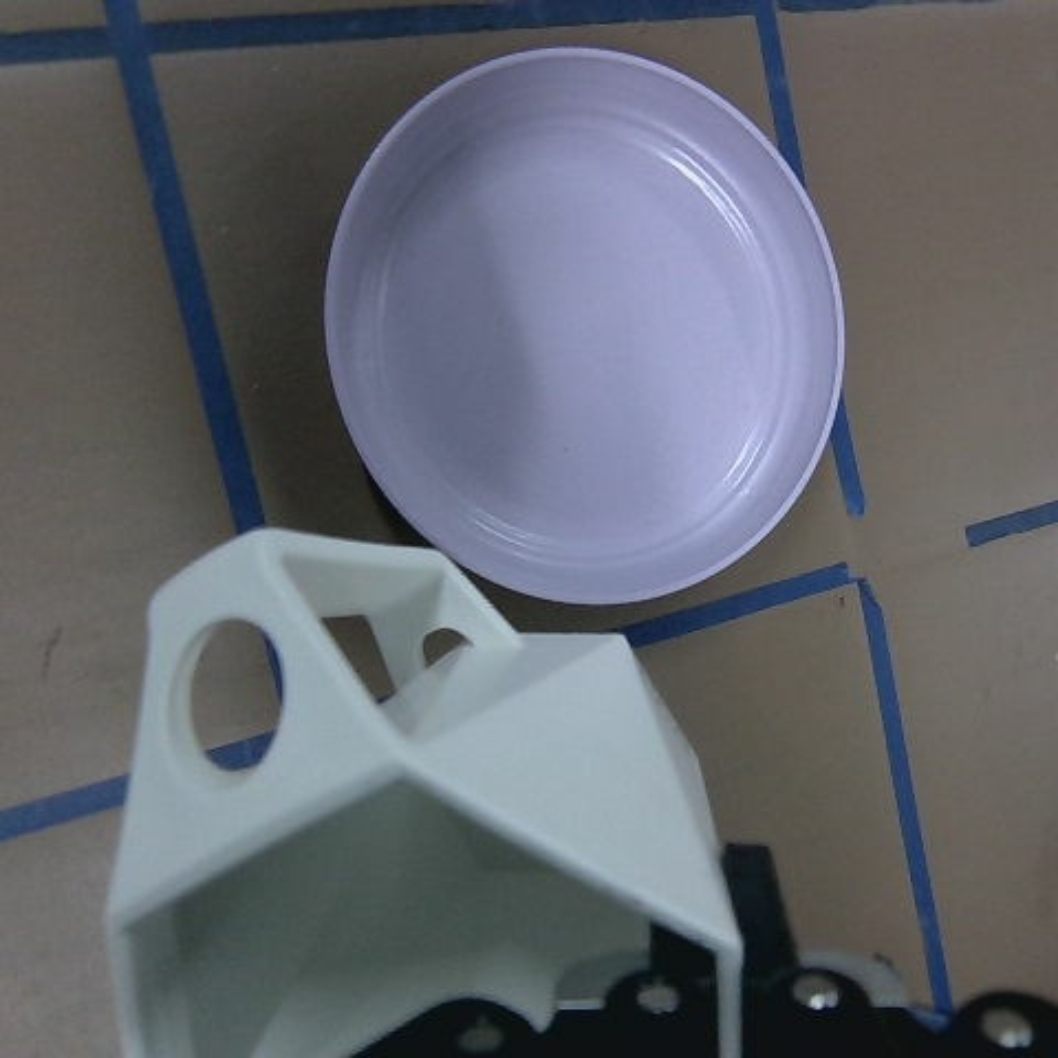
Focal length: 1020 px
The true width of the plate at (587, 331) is 198 millimetres.
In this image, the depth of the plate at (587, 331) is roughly 392 millimetres.
